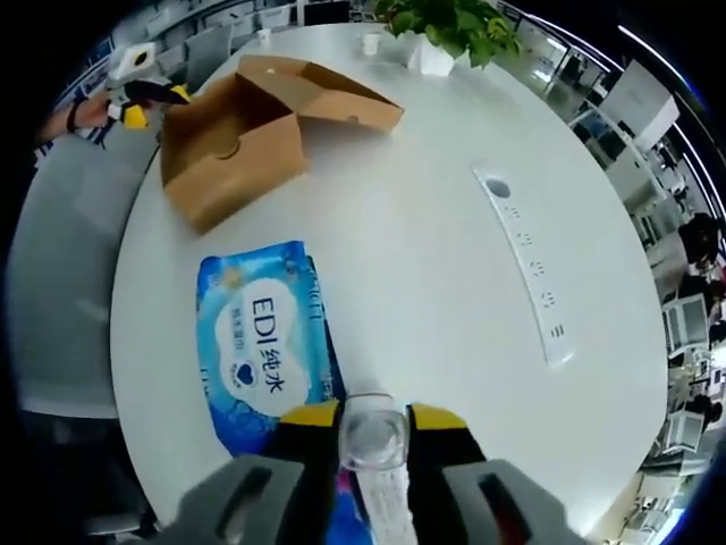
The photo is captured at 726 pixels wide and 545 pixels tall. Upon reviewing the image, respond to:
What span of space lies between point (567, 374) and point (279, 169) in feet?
1.412

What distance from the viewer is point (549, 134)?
15.69 inches

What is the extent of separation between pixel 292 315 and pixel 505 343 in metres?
0.211

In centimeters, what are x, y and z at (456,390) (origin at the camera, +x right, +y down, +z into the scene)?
(7.9, 9.2, 20.5)

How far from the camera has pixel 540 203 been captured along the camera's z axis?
11.60 inches

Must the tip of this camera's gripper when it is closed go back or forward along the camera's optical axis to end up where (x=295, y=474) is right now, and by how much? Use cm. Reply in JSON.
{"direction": "back", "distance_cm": 8.0}

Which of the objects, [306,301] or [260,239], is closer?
[306,301]

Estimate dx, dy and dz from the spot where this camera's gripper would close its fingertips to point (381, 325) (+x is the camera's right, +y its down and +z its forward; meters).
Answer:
(-0.004, -0.026, 0.090)

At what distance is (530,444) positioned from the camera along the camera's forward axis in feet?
0.621

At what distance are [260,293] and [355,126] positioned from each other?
0.290 m

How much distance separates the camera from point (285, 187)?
25.5cm

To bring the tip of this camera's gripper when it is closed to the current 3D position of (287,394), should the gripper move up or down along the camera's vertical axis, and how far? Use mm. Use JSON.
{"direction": "down", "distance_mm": 21}

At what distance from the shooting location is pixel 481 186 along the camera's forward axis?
286 mm

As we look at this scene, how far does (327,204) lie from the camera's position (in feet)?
0.824

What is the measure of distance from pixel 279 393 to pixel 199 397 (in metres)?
0.110

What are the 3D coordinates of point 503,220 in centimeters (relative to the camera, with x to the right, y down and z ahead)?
(16.9, -9.4, 27.1)

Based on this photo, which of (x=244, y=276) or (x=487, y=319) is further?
(x=487, y=319)

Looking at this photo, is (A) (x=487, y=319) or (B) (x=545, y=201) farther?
(B) (x=545, y=201)

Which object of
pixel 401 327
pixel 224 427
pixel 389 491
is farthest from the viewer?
pixel 401 327

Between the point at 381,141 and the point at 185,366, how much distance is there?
37.5 centimetres

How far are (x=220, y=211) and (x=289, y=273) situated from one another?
13.5cm

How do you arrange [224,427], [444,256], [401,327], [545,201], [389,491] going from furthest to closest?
[545,201] > [444,256] > [401,327] > [224,427] > [389,491]

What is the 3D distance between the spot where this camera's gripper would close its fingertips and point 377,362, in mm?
80

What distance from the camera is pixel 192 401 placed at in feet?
0.569

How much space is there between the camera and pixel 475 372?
8.31 inches

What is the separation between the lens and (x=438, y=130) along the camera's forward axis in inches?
12.53

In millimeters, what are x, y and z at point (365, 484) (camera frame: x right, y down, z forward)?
(-5, 128, 123)
